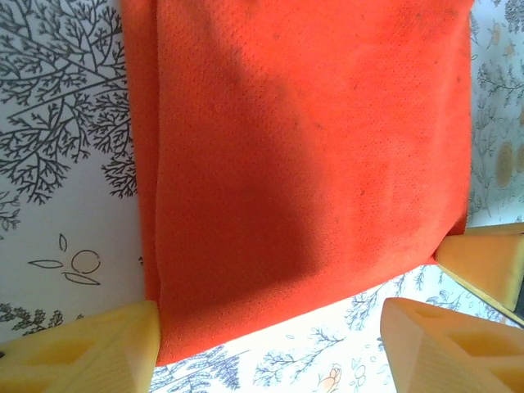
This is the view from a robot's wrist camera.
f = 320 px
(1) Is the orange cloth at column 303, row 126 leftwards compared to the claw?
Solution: no
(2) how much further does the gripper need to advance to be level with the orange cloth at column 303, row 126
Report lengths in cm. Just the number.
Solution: 4.3
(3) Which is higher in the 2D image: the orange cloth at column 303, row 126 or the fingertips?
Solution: the orange cloth at column 303, row 126
